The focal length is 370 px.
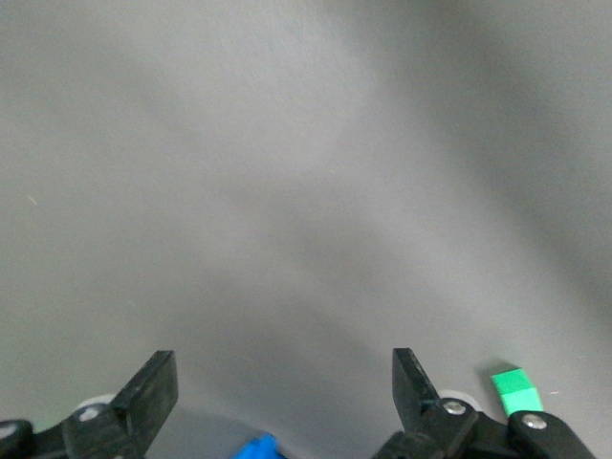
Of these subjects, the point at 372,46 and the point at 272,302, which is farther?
the point at 272,302

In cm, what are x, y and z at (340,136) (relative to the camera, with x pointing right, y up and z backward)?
(3.3, 10.0, -37.9)

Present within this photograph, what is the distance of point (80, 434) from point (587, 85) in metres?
0.463

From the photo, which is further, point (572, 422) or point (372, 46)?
point (572, 422)

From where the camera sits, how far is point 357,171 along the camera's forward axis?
390mm

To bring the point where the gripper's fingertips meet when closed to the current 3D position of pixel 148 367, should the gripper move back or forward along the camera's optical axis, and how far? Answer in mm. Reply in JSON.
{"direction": "back", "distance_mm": 31}

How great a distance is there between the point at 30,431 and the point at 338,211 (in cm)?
33.2

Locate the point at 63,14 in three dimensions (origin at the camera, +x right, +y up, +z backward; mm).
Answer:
(-237, 212, -356)

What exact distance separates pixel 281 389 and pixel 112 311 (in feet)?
0.764

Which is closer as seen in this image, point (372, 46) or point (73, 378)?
point (372, 46)

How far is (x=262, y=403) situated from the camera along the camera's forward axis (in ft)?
1.587

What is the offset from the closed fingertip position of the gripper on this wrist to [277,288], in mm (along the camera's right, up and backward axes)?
(-26, -2, -270)

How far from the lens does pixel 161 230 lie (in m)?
0.418

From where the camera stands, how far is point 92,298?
0.448 m

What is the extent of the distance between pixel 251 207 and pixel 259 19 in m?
0.184

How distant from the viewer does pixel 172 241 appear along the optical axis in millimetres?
422

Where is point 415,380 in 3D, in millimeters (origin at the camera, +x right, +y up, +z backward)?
(35, -48, -122)

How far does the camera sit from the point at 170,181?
401mm

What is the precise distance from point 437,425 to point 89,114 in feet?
1.396

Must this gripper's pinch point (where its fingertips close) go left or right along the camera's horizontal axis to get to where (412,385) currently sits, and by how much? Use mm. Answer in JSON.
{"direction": "right", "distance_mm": 44}

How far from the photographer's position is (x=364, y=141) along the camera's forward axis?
380 mm

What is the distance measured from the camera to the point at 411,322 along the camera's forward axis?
17.36 inches

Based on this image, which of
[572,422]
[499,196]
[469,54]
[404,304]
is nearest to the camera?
[469,54]

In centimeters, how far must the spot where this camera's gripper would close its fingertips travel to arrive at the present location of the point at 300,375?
32.6

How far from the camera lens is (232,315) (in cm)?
44.7

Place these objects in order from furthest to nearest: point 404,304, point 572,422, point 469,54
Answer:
point 572,422 > point 404,304 > point 469,54

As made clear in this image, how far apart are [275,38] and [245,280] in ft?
0.847
